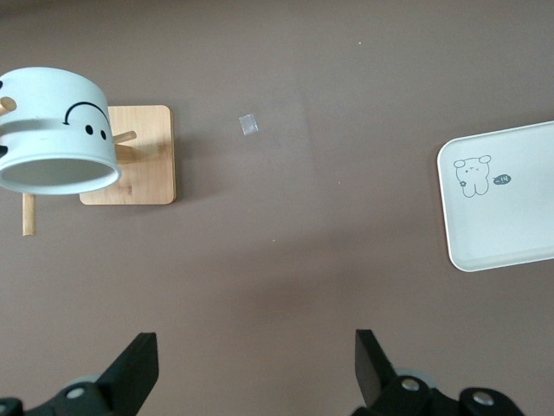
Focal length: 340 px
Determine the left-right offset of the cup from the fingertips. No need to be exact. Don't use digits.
left by seventeen centimetres
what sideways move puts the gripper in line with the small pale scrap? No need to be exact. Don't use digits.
left by four centimetres
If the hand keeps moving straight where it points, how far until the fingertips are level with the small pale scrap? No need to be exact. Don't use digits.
forty centimetres
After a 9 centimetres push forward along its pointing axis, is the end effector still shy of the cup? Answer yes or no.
yes
